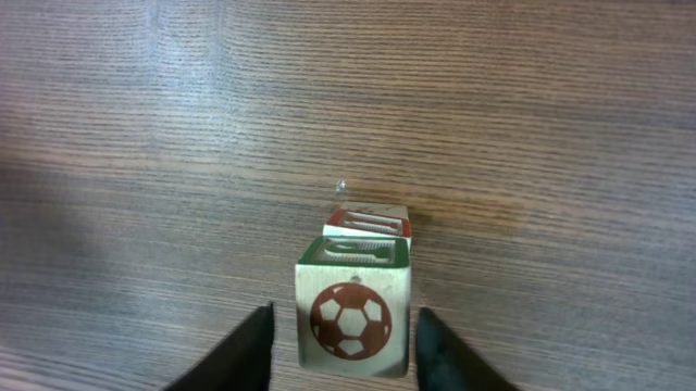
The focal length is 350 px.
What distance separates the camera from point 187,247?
0.195m

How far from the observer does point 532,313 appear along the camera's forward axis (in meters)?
0.174

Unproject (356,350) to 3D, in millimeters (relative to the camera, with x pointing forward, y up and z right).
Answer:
(92, -41, 3)

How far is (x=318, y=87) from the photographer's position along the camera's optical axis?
0.566 ft

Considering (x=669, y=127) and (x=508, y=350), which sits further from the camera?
(x=508, y=350)

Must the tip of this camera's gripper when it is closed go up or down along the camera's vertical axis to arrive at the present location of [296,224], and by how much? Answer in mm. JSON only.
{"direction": "up", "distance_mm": 19}

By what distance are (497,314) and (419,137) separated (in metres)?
0.097

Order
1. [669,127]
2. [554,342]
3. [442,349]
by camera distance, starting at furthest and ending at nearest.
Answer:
[554,342] → [669,127] → [442,349]

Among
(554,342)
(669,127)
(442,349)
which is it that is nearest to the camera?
(442,349)

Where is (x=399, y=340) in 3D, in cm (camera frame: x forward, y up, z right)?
(9.0, -3.8, 1.4)

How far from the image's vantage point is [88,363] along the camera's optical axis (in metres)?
0.216

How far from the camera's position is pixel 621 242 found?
0.163 meters

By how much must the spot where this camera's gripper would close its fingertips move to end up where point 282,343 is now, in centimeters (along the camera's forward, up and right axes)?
(10.1, -4.8, -3.5)

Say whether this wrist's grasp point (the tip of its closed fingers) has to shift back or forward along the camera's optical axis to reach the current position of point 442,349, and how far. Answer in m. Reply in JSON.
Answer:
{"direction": "back", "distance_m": 0.026}

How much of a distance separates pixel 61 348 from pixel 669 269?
33.7 centimetres

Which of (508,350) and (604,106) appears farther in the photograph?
(508,350)

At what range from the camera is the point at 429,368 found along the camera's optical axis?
7.8cm

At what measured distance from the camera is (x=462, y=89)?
163 millimetres

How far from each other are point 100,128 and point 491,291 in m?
0.224

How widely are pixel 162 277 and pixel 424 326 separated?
0.560ft

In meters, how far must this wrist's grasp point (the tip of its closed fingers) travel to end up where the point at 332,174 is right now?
0.095

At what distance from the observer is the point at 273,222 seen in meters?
0.186

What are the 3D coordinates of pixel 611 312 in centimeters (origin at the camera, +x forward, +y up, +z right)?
(16.9, -5.7, 12.9)

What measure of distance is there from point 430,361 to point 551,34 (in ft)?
0.497

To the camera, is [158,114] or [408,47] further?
[158,114]

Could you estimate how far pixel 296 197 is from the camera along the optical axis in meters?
0.182

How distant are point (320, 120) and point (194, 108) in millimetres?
67
